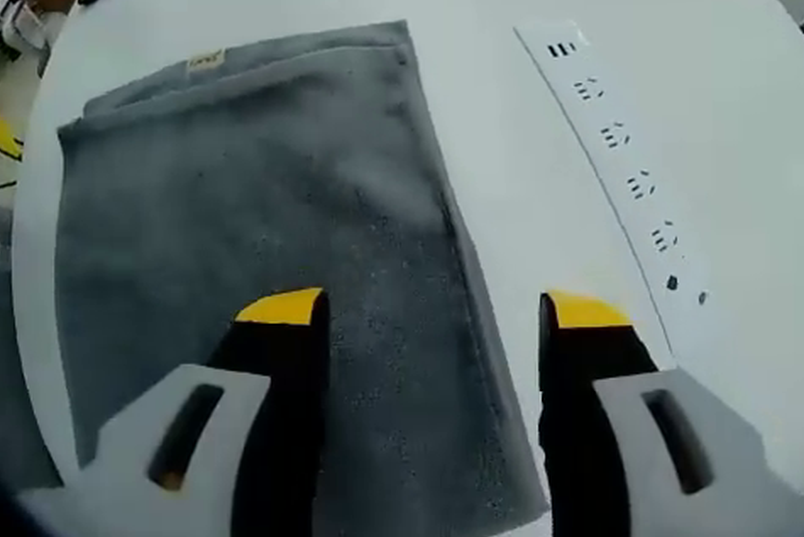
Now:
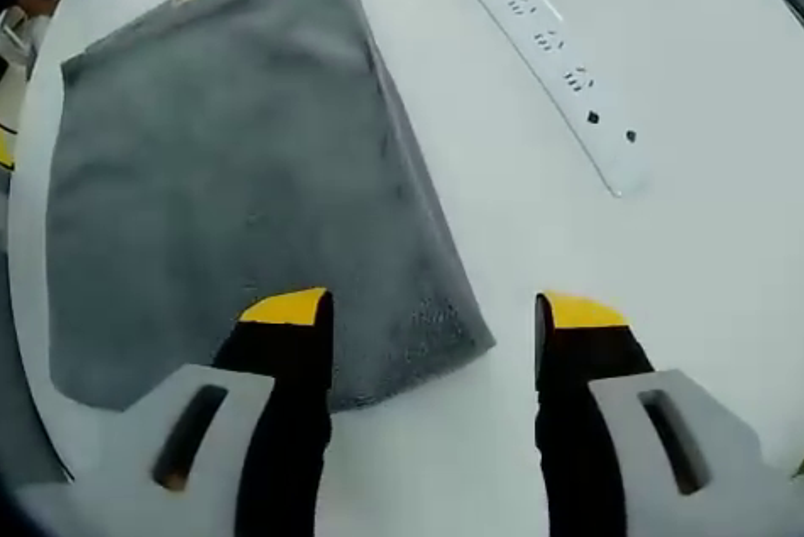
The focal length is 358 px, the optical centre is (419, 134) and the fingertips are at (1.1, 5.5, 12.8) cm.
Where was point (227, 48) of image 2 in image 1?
[253, 159]
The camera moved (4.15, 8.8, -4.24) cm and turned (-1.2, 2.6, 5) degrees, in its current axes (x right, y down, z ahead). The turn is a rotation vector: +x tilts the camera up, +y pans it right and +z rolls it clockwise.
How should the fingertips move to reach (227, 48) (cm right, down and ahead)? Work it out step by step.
In image 1: (253, 159)
Lens distortion: too large to triangulate
Depth ≈ 25.9 cm
Right of the camera ≈ -15.9 cm
Down from the camera ≈ -7.1 cm
From the fingertips = (right, down, depth) − fingertips = (-15.9, -7.1, 25.9) − (1.1, 5.5, 12.8) = (-17.0, -12.6, 13.1) cm
If I closed now, would that point be between the fingertips? no
